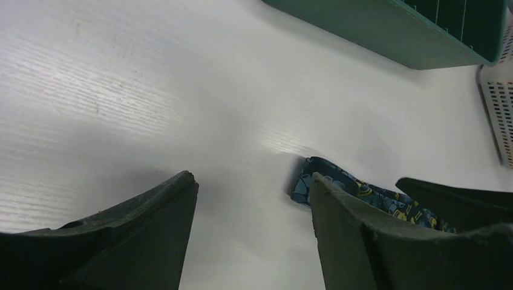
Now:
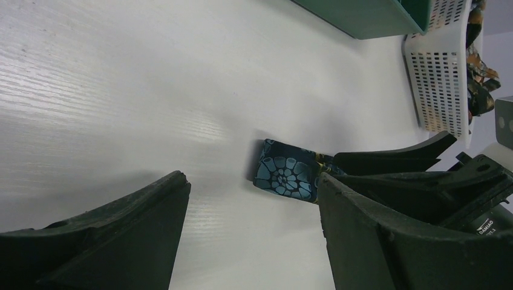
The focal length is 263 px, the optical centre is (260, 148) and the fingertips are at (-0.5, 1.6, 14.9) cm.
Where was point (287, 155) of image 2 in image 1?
[326, 176]
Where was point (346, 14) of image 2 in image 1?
[398, 48]
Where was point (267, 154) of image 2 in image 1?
[306, 171]
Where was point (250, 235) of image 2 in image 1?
[284, 248]
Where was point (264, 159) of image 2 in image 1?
[303, 175]
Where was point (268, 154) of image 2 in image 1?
[306, 171]
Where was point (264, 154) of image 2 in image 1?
[302, 171]
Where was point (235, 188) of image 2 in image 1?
[273, 201]
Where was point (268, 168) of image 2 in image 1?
[305, 184]
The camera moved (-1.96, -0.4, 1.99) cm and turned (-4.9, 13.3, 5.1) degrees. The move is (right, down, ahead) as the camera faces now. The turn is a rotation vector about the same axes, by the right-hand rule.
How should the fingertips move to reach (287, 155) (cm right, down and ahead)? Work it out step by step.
Same point in image 1: (326, 176)
Lens distortion: small
Without the rotation = (326, 176) rotated by (4.9, -13.3, -5.1) degrees = (265, 150)
Disparity in x = 265 − 287 = -22 px
Pixels from centre = 265 − 260 = 5 px
Depth = (focal length × move right − pixels from centre × move ahead) / disparity = (263 × (-1.96) − 5 × 1.99) / (-22) = (-515.48 − 9.95) / (-22) = -525.43 / (-22) = 23.9 cm
Right of the camera = (x − centre x) × depth / focal length = (287 − 260) × 23.9 / 263 = 2.5 cm
Down from the camera = (y − centre y) × depth / focal length = (155 − 148) × 23.9 / 263 = 0.6 cm
Offset = (right, down, depth) − fingertips = (2.5, 0.6, 23.9) − (-0.5, 1.6, 14.9) = (3.0, -1.0, 9.0) cm
Between the fingers? no
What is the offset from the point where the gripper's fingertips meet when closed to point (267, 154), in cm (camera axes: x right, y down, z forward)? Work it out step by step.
Same point in image 1: (306, 171)
Lens distortion: small
Without the rotation = (306, 171) rotated by (4.9, -13.3, -5.1) degrees = (245, 147)
Disparity in x = 245 − 267 = -22 px
Pixels from centre = 245 − 260 = -15 px
Depth = (focal length × move right − pixels from centre × move ahead) / disparity = (263 × (-1.96) − (-15) × 1.99) / (-22) = (-515.48 − (-29.85)) / (-22) = -485.63 / (-22) = 22.1 cm
Right of the camera = (x − centre x) × depth / focal length = (267 − 260) × 22.1 / 263 = 0.6 cm
Down from the camera = (y − centre y) × depth / focal length = (154 − 148) × 22.1 / 263 = 0.5 cm
Offset = (right, down, depth) − fingertips = (0.6, 0.5, 22.1) − (-0.5, 1.6, 14.9) = (1.1, -1.1, 7.2) cm
Between the fingers? no
